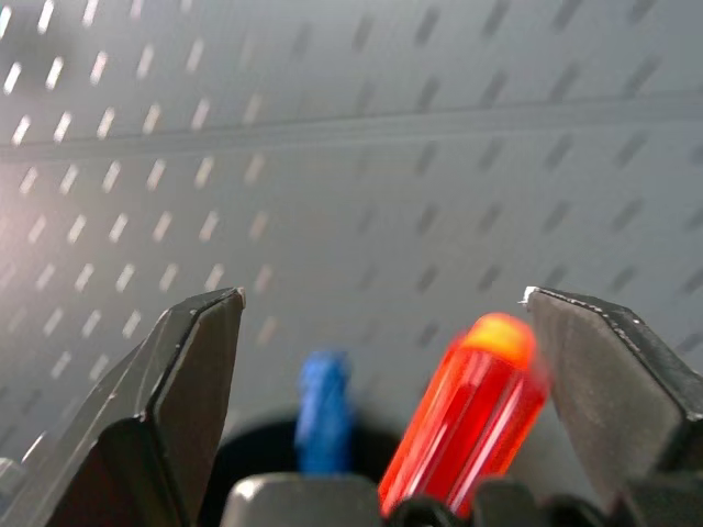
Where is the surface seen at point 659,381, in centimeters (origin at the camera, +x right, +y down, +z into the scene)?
(4.6, 1.8, 6.4)

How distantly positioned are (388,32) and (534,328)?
0.398 feet

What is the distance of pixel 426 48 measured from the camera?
160 mm

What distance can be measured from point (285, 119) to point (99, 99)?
0.087m

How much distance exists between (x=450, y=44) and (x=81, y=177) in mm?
171

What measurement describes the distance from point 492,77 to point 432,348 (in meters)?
0.107

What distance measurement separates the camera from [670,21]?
0.144m

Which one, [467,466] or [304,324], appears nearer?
[467,466]

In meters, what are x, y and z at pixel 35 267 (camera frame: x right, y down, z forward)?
(-0.157, 0.001, 0.213)

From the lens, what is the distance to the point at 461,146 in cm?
16.4

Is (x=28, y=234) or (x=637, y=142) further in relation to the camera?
(x=28, y=234)

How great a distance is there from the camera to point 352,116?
170 mm

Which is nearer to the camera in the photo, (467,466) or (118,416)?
(118,416)

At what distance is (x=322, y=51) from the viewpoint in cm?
16.7

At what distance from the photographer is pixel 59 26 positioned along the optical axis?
18.7cm

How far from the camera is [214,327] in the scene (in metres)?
0.085

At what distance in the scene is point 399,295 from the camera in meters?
0.179
